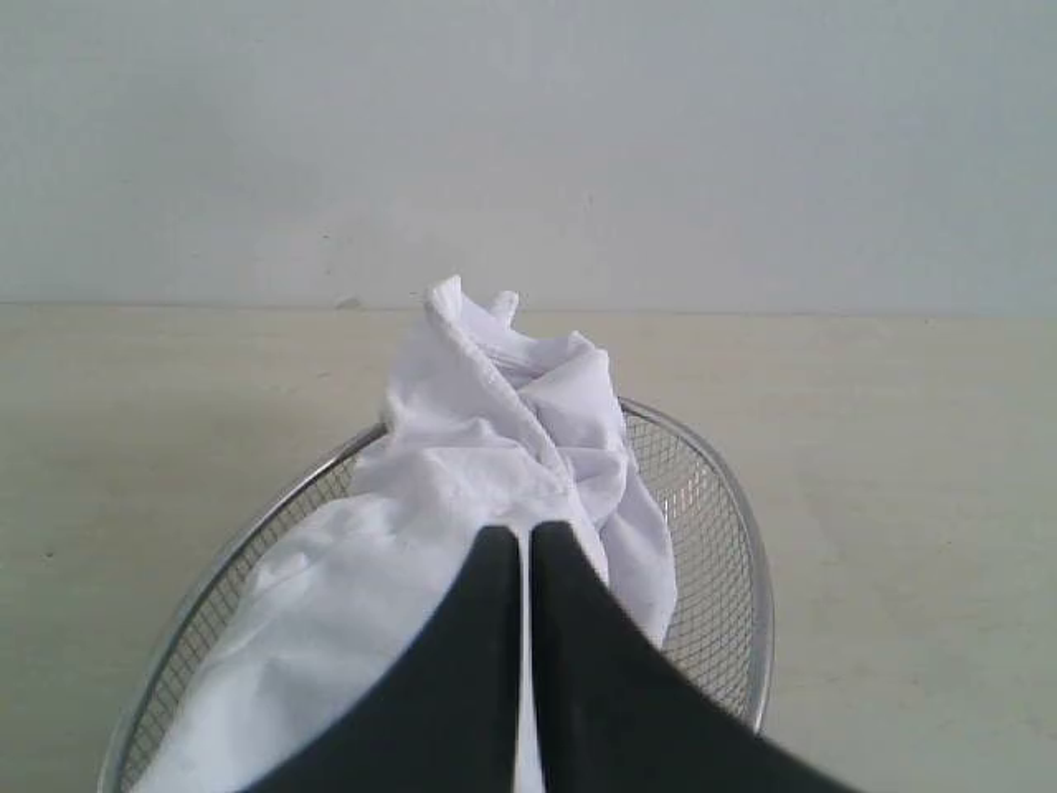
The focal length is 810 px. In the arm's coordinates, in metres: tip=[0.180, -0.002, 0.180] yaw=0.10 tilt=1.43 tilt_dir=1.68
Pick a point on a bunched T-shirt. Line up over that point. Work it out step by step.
Bunched T-shirt: pixel (481, 465)
Going straight down, the gripper lands: below the image
Offset right in the image ~ -0.019 m
Offset up in the image ~ 0.208 m
Image right, in the arm's axes = (cos(yaw), sin(yaw)) = (cos(0.10), sin(0.10)) = (0.995, 0.100)
Image up, in the arm's axes = (-sin(yaw), cos(yaw)) = (-0.100, 0.995)
Move = offset right * image right + offset up * image up = -0.019 * (0.995, 0.100) + 0.208 * (-0.100, 0.995) = (-0.040, 0.205) m
Goal = tip + move = (0.180, -0.002) + (-0.040, 0.205) = (0.140, 0.203) m
Length of the move = sqrt((-0.040)**2 + 0.205**2) = 0.209 m
Lined up before the move (within 0.02 m)? 0.209 >= 0.02, so no
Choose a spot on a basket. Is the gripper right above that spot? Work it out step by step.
Basket: pixel (719, 514)
Going straight down, the gripper lands: below the image
Offset right in the image ~ 0.107 m
Offset up in the image ~ 0.263 m
Image right, in the arm's axes = (cos(yaw), sin(yaw)) = (cos(0.10), sin(0.10)) = (0.995, 0.100)
Image up, in the arm's axes = (-sin(yaw), cos(yaw)) = (-0.100, 0.995)
Move = offset right * image right + offset up * image up = 0.107 * (0.995, 0.100) + 0.263 * (-0.100, 0.995) = (0.080, 0.272) m
Goal = tip + move = (0.180, -0.002) + (0.080, 0.272) = (0.260, 0.270) m
Length of the move = sqrt(0.080**2 + 0.272**2) = 0.284 m
Lined up (within 0.02 m)? 0.284 >= 0.02, so no
